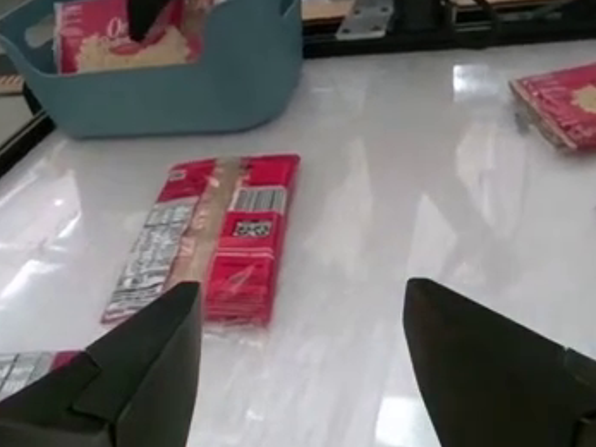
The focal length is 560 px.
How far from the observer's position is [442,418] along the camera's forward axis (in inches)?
3.62

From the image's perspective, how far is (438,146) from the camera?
1.370ft

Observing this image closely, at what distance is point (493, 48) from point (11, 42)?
448 millimetres

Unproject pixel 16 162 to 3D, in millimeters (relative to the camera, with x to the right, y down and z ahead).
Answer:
(-274, -59, 517)

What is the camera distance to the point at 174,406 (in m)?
0.084

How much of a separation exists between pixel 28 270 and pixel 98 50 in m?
0.228

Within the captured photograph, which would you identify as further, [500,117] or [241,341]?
[500,117]

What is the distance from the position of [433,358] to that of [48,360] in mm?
264

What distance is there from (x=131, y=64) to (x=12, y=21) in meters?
0.131

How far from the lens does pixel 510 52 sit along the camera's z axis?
1.693ft

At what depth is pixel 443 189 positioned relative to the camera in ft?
1.233

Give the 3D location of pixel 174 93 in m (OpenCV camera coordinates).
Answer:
(-0.105, -0.109, 0.460)

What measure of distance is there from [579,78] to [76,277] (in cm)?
39.4

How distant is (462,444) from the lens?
0.280 feet

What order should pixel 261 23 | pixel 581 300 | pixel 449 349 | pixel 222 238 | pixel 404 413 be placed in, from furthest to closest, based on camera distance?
pixel 261 23
pixel 222 238
pixel 581 300
pixel 404 413
pixel 449 349

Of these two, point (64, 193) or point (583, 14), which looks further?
point (583, 14)

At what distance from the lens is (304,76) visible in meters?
0.554

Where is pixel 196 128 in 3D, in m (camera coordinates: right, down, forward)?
(-0.090, -0.084, 0.485)

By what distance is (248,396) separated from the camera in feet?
0.897

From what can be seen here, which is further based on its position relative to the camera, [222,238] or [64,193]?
[64,193]

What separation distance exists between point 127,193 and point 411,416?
28.9cm

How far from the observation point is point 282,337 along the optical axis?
11.77 inches

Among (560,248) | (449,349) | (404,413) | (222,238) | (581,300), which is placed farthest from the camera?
(222,238)
